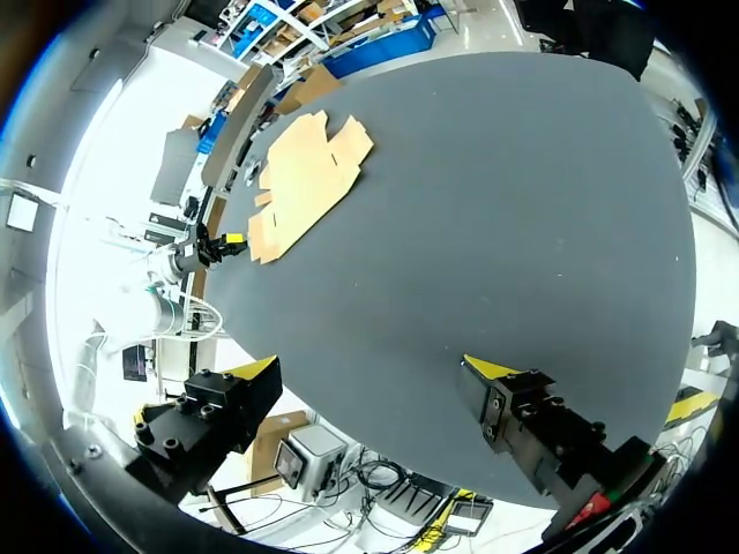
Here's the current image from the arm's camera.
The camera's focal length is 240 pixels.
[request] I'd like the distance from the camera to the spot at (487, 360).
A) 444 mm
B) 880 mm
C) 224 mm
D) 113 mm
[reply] C
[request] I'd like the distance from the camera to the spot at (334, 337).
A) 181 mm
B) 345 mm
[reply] B
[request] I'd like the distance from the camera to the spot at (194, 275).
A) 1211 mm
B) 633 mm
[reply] A
